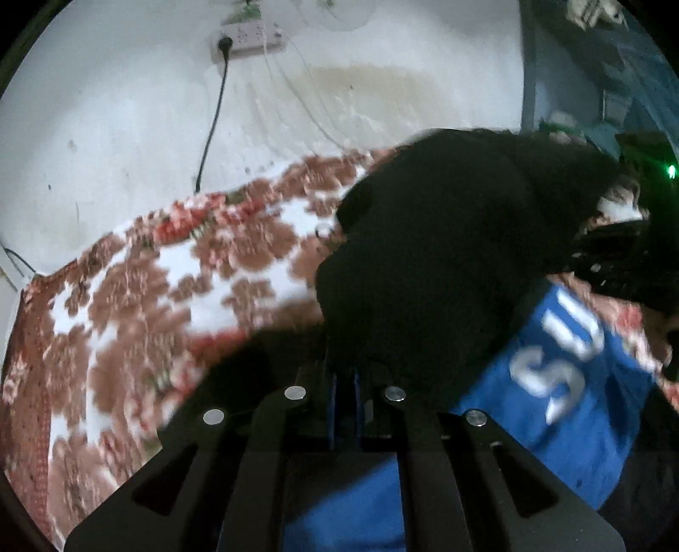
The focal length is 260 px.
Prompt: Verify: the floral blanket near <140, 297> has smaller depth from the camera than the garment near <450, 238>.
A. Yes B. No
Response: B. No

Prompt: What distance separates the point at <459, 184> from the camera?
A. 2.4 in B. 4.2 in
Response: B. 4.2 in

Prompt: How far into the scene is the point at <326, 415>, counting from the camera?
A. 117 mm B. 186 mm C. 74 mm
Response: C. 74 mm

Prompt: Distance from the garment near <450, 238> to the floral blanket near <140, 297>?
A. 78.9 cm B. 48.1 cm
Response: B. 48.1 cm

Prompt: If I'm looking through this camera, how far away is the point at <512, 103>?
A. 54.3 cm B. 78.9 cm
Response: B. 78.9 cm

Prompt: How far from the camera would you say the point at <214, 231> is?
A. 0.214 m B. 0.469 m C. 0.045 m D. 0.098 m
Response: B. 0.469 m

